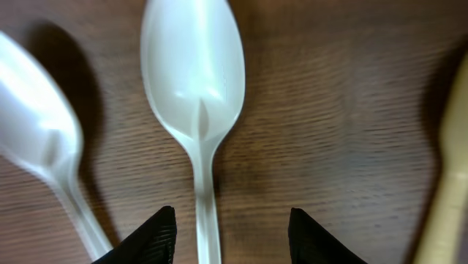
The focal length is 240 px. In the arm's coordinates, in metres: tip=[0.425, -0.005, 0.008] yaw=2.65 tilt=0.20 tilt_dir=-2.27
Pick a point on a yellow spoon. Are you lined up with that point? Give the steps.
Yellow spoon: at (437, 250)
Going straight down, the gripper lands at: (230, 197)
Offset right in the picture ≈ 0.101 m
Offset up in the picture ≈ -0.026 m
Picture right, in the arm's axes = (cos(yaw), sin(yaw)) = (cos(2.65), sin(2.65)) = (-0.882, 0.472)
Picture up, in the arm's axes = (-sin(yaw), cos(yaw)) = (-0.472, -0.882)
Move = offset right · picture right + offset up · picture up = 0.101 · (-0.882, 0.472) + (-0.026) · (-0.472, -0.882) = (-0.077, 0.071) m
New position = tip + move = (0.425, -0.005) + (-0.077, 0.071) = (0.348, 0.066) m
Length of the move = √((-0.077)² + 0.071²) = 0.105 m
Lined up (within 0.02 m)? 0.105 ≥ 0.02, so no
